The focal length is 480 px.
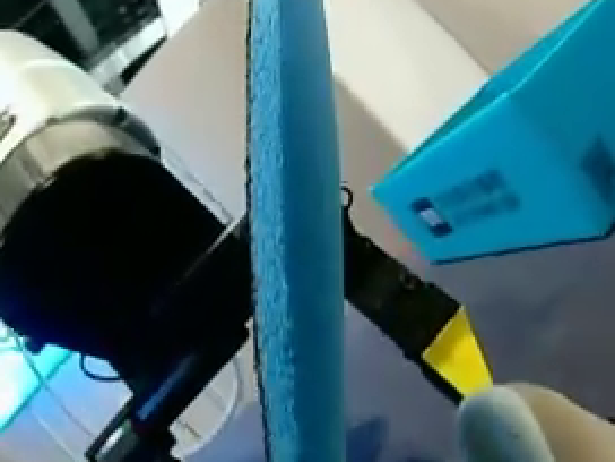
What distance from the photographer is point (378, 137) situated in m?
1.70

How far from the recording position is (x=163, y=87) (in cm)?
186.3

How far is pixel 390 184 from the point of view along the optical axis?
2.018 ft

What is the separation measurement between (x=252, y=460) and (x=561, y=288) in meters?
0.42

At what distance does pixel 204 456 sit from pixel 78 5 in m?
6.00

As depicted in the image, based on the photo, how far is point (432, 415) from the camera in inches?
13.30

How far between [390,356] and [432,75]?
165.0 centimetres

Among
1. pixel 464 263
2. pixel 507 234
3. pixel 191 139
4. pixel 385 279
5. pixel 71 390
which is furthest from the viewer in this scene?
pixel 191 139

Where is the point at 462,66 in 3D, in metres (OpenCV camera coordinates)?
(0.701, -0.758, 1.999)

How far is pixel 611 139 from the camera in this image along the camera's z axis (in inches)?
13.99

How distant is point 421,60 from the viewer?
6.223 ft

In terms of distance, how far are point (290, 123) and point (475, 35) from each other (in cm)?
227.4

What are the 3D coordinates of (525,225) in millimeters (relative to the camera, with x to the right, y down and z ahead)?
(213, -11, 432)

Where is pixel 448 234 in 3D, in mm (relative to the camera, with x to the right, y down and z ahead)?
(177, 1, 579)

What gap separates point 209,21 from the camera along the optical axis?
175.4cm

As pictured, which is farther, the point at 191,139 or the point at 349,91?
the point at 191,139

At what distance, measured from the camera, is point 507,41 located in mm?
1951

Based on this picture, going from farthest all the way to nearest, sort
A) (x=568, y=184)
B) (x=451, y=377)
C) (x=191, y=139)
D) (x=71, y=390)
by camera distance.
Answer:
(x=191, y=139) > (x=71, y=390) > (x=568, y=184) > (x=451, y=377)

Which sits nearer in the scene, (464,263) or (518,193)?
(518,193)

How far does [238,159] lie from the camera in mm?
1869

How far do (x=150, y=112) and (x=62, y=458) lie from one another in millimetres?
1497

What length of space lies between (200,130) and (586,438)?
75.28 inches
